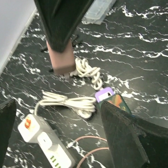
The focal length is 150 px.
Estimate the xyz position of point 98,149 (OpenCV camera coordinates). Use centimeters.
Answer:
(3.7, 16.7, 39.6)

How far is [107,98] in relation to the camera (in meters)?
0.36

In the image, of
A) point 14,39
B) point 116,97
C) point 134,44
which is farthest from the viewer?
point 14,39

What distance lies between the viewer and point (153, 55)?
1.514ft

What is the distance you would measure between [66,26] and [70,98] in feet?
1.17

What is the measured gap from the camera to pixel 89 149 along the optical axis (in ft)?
1.32

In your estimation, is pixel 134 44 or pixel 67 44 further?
pixel 134 44

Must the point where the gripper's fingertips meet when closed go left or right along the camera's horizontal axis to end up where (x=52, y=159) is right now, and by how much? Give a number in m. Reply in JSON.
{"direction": "left", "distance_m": 0.058}

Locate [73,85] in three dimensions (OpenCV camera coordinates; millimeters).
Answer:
(-34, 4, 494)

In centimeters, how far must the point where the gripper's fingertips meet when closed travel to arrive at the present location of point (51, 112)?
34.7

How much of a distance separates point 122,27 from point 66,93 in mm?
288

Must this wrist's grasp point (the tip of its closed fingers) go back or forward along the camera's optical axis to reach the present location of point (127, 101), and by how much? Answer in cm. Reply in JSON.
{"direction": "forward", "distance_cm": 28.1}

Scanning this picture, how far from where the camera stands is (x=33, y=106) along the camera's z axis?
1.658 ft

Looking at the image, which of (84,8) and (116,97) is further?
(116,97)

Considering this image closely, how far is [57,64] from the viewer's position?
0.17m

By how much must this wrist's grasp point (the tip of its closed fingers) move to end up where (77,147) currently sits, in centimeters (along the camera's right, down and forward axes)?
(0.9, 15.4, 26.4)

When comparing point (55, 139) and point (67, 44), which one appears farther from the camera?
point (55, 139)

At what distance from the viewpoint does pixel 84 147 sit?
407 millimetres

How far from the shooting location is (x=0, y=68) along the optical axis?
2.090ft

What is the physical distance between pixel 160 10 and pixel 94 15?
203 millimetres

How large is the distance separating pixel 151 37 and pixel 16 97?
496 mm

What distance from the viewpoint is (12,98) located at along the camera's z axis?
54.5cm

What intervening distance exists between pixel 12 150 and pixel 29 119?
0.560 ft

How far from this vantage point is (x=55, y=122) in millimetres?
459

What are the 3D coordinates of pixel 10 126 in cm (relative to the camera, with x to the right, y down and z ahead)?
(-6.4, 3.7, 12.4)

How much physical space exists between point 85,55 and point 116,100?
23.7 cm

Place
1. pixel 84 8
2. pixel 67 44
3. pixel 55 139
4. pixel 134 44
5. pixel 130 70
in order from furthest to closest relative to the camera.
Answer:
pixel 134 44, pixel 130 70, pixel 55 139, pixel 67 44, pixel 84 8
